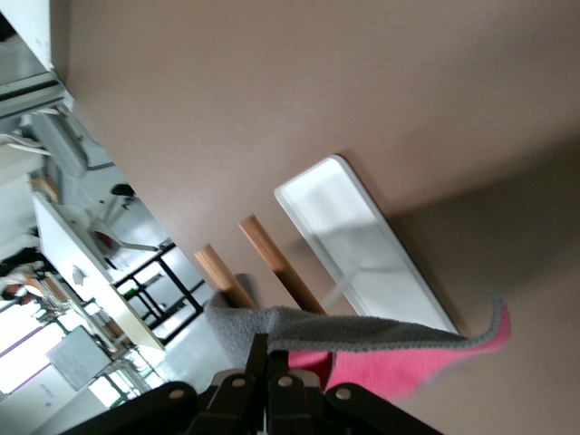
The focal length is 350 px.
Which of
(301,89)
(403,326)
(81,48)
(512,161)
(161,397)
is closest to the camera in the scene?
(161,397)

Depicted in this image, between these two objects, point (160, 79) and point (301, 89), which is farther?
point (160, 79)

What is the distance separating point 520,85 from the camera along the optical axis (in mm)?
192

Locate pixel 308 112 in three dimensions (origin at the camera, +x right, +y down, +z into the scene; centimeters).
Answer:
(1.3, -9.1, 29.5)

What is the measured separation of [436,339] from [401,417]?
0.066 metres

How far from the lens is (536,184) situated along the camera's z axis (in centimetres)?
21.5

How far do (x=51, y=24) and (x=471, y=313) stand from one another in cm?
64.3

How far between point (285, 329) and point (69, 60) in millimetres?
569

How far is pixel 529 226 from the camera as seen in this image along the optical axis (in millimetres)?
232

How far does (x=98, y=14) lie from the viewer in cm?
40.8

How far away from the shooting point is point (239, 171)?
403 mm

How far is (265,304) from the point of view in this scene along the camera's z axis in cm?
56.2

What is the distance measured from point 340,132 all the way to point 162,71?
23.2 centimetres

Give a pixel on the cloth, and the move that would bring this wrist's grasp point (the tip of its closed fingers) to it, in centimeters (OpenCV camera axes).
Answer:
(381,349), offset (4.9, -0.7, -1.3)

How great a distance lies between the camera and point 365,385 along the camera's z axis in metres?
0.204

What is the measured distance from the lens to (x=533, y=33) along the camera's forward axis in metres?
0.177

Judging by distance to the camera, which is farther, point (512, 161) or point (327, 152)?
point (327, 152)

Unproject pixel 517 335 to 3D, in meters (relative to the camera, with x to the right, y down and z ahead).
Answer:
(0.185, 0.095, 0.288)
